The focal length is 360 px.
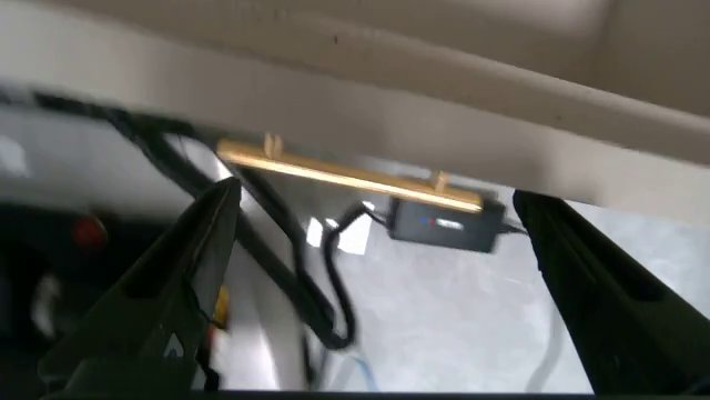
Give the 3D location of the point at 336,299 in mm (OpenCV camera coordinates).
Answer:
(-32, 186, 678)

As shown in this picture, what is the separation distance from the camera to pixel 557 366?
77.4 cm

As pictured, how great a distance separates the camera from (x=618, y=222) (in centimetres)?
69.6

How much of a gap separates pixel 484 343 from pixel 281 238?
0.537 m

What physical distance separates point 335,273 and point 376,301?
9.9cm

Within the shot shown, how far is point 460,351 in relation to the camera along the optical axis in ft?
2.446

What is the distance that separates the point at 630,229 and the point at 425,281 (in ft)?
1.381

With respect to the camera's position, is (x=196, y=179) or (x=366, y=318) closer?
(x=196, y=179)

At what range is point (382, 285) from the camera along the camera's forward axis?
676 millimetres

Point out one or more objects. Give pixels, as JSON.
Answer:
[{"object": "gold handle", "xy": [350, 176]}]

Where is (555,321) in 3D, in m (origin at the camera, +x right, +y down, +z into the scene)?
(0.413, 0.250, 0.738)

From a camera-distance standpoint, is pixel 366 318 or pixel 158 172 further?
pixel 366 318

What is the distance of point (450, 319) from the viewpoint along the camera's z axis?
28.09 inches

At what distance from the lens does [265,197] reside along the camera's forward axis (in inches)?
16.07

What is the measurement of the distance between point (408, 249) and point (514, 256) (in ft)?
0.657

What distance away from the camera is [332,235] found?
2.082ft

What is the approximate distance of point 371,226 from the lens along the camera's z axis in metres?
0.630
